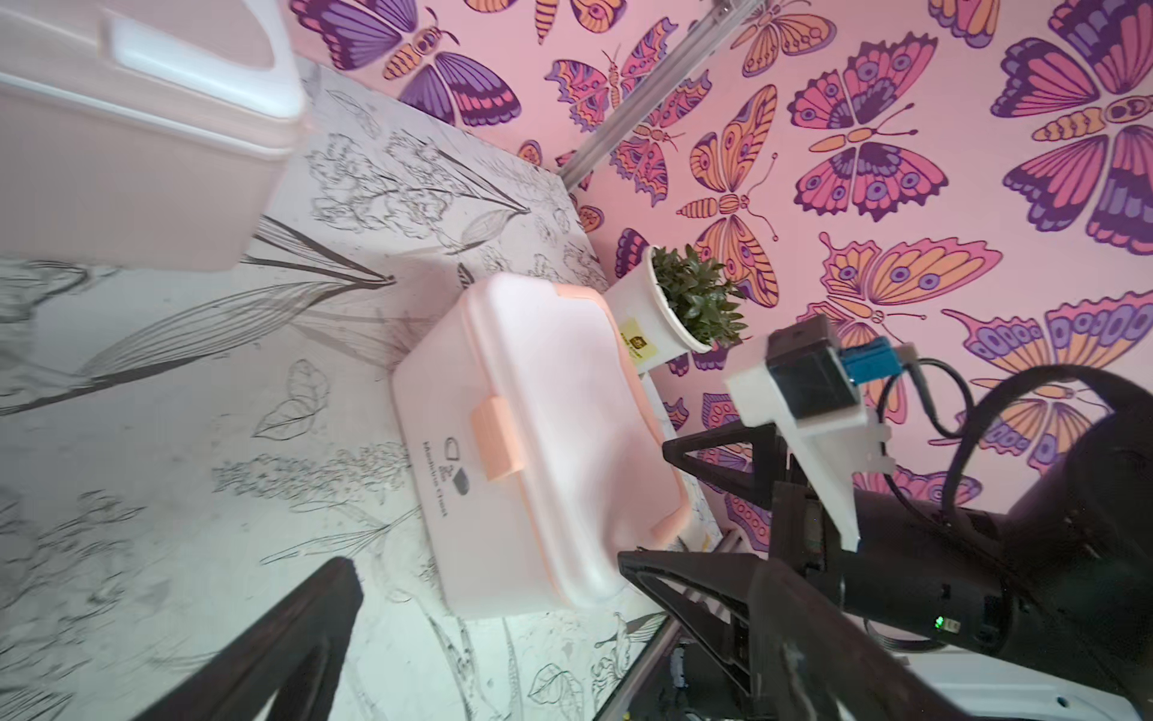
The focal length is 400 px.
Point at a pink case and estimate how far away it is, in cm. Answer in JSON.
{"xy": [550, 486], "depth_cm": 23.8}
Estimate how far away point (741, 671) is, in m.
0.192
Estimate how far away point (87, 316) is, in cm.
23.8
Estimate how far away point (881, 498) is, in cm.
20.1
